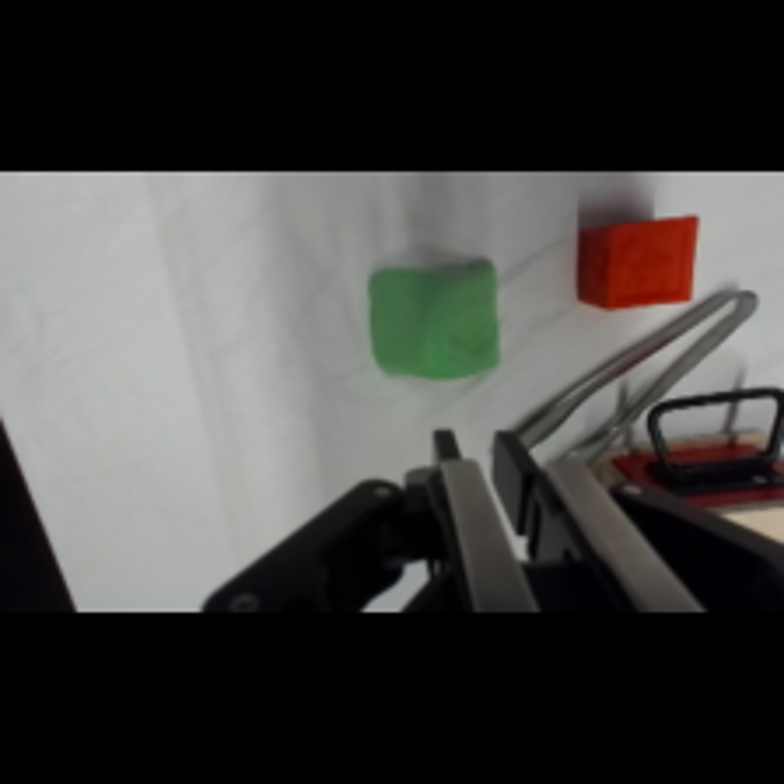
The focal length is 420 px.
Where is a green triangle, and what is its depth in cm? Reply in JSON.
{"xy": [435, 316], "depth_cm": 29.4}
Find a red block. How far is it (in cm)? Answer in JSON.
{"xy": [638, 260], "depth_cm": 28.2}
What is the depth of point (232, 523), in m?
0.401
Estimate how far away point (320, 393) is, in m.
0.362
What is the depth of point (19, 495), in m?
0.402
